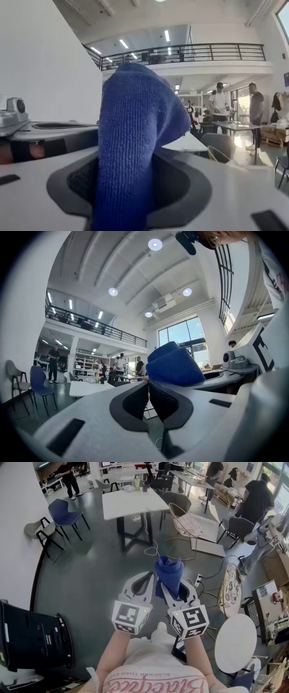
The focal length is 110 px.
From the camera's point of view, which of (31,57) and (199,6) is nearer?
(31,57)

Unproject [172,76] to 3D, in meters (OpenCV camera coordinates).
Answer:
(1.192, -1.548, 4.271)

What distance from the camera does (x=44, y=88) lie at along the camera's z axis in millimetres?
1296

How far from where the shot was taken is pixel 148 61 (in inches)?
180.15

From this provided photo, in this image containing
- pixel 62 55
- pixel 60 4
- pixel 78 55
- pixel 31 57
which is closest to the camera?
pixel 31 57

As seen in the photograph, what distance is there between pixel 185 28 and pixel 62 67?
6.49 meters

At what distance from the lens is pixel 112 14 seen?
426.0cm

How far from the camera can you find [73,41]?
5.462 feet

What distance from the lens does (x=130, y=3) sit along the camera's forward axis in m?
3.77

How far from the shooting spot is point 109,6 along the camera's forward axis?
3760 millimetres

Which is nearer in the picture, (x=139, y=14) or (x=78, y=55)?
(x=78, y=55)

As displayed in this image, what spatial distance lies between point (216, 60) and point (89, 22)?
695.0cm

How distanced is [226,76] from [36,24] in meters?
5.98

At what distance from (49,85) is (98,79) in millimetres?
1485

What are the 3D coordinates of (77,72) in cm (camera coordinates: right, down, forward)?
(-142.6, -87.0, 194.6)

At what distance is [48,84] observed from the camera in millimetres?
1348

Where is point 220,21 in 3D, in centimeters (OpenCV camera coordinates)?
(366.9, -396.2, 342.9)

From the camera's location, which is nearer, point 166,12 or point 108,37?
point 166,12

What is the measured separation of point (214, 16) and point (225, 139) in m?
5.68

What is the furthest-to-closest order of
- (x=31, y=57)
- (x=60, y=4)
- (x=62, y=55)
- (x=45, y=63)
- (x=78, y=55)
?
(x=60, y=4) > (x=78, y=55) > (x=62, y=55) > (x=45, y=63) > (x=31, y=57)

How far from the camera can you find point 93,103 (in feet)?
8.61

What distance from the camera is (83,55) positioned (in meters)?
2.05

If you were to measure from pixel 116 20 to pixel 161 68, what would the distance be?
3.94 m
